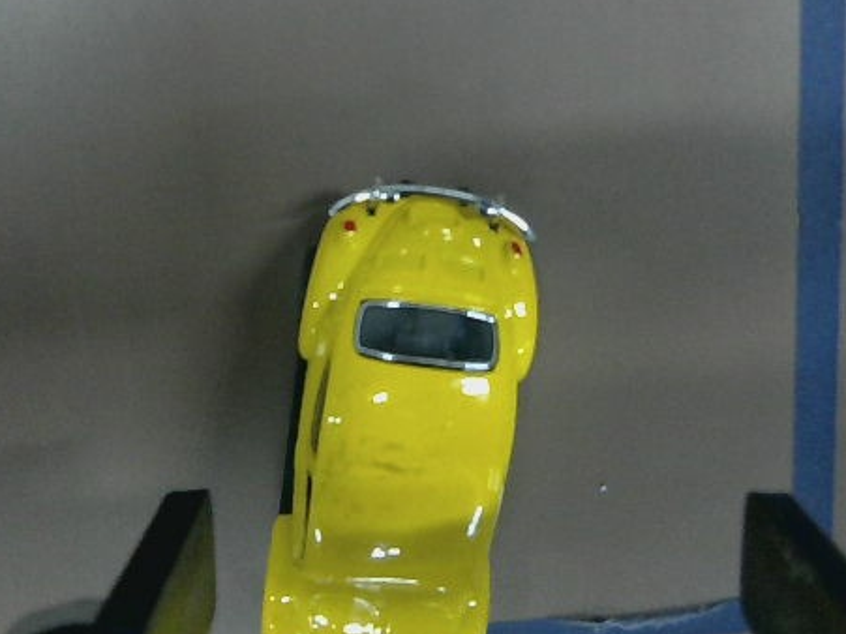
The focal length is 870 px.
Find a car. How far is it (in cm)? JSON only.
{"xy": [421, 310], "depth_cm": 15.4}
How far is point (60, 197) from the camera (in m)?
0.178
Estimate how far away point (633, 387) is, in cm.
19.2
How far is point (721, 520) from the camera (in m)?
0.200
